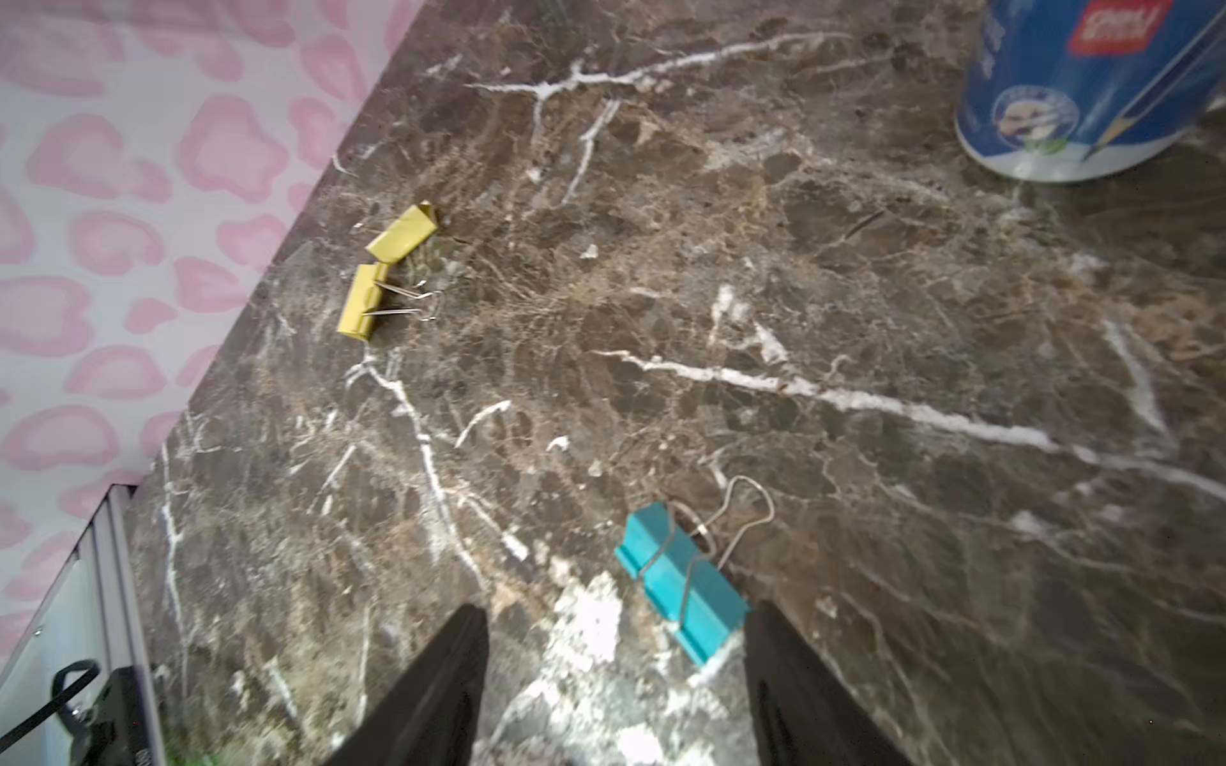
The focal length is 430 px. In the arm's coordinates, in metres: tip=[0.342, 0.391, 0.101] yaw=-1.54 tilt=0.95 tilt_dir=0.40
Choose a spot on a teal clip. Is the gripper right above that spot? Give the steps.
Teal clip: pixel (691, 594)
Spot straight below the gripper: (699, 611)
Error right in the picture: about -0.003 m
Error up in the picture: about 0.005 m
Picture right, in the arm's axes = (cos(yaw), sin(yaw)) = (cos(-1.54), sin(-1.54)) = (0.031, -1.000)
Picture up, in the arm's axes = (-sin(yaw), cos(yaw)) = (1.000, 0.031)
Move = error right * picture right + error up * picture up = -0.003 * (0.031, -1.000) + 0.005 * (1.000, 0.031) = (0.005, 0.003) m
Target = tip + move = (0.342, 0.391) + (0.005, 0.003) = (0.347, 0.394) m
Distance to move = sqrt(0.005^2 + 0.003^2) = 0.006 m
Lined up (within 0.02 m)? 0.006 < 0.02, so yes
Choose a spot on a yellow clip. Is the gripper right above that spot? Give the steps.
Yellow clip: pixel (415, 225)
Spot straight below the gripper: (699, 611)
Error right in the picture: about -0.189 m
Error up in the picture: about 0.230 m
Picture right, in the arm's axes = (cos(yaw), sin(yaw)) = (cos(-1.54), sin(-1.54)) = (0.031, -1.000)
Picture up, in the arm's axes = (-sin(yaw), cos(yaw)) = (1.000, 0.031)
Move = error right * picture right + error up * picture up = -0.189 * (0.031, -1.000) + 0.230 * (1.000, 0.031) = (0.224, 0.196) m
Target = tip + move = (0.342, 0.391) + (0.224, 0.196) = (0.566, 0.587) m
Distance to move = sqrt(0.224^2 + 0.196^2) = 0.298 m
Lined up (within 0.02 m)? 0.298 >= 0.02, so no
